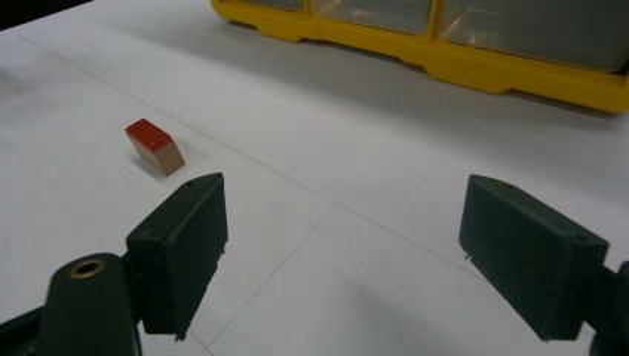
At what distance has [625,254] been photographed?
0.146 meters

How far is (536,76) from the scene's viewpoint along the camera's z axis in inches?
8.18

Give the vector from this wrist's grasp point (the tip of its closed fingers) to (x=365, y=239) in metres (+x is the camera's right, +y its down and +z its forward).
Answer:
(0.018, 0.025, 0.051)

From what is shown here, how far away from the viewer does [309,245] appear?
0.165 meters

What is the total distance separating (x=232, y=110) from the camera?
0.836ft

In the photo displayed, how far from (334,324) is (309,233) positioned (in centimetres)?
4.8

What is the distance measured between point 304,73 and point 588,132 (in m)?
0.207

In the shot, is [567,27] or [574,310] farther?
[567,27]

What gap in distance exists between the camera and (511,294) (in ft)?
0.260

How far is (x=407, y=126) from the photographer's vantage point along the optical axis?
0.220m

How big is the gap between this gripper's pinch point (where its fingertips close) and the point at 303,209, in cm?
7.1

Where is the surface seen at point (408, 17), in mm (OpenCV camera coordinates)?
(74, -124, 249)

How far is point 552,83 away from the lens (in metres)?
0.205

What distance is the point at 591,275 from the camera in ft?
0.214

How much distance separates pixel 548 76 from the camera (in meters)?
0.204

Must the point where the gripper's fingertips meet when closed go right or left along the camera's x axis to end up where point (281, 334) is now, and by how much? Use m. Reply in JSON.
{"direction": "left", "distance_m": 0.023}

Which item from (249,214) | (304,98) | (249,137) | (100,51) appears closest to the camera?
(249,214)

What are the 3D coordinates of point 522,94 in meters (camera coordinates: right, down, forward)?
(0.151, -0.060, 0.231)

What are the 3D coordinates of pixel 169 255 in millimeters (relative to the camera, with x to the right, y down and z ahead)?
(-29, 16, 66)

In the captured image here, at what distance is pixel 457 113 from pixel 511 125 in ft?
0.112

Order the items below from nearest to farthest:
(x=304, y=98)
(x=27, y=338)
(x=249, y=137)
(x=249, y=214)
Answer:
(x=27, y=338), (x=249, y=214), (x=249, y=137), (x=304, y=98)

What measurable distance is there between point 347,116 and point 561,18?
0.461 ft

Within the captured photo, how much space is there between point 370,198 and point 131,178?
6.10 inches

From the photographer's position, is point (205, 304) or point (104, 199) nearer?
point (205, 304)

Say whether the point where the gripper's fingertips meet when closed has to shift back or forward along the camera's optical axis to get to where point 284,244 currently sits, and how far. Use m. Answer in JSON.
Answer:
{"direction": "forward", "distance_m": 0.054}

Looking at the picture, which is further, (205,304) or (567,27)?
(567,27)

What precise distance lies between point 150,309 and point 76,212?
0.553 ft
